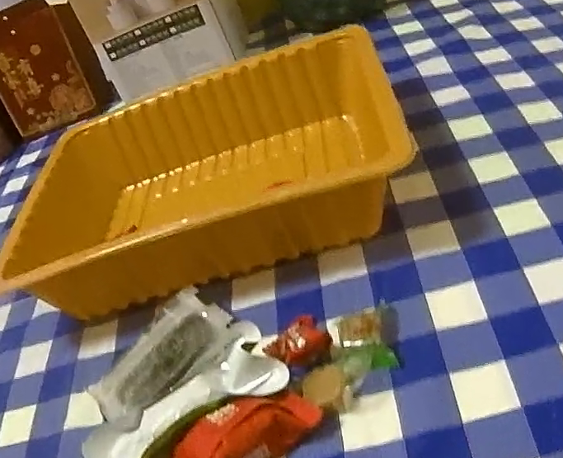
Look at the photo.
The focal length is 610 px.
### The spot at pixel (14, 205) or the red wrapper @ (254, 446), farther from camera?
That's the spot at pixel (14, 205).

### Guess how far the spot at pixel (203, 446) is from the lens. [cm]
Looks like 26.3 cm.

### Could you work out the distance between the spot at pixel (356, 224) and the red wrapper @ (254, 446), in cm?
About 14.9 cm apart.

### Give an estimate of the distance between the spot at pixel (244, 91) and the spot at pixel (14, 205). [cm]
Just about 27.4 cm.

### Find the depth of the spot at pixel (356, 224). [cm]
The camera is 35.8 cm from the spot at pixel (356, 224).

### Is the spot at pixel (241, 368) nearer the camera than the spot at pixel (244, 91), or is it the reverse?
I'd say the spot at pixel (241, 368).

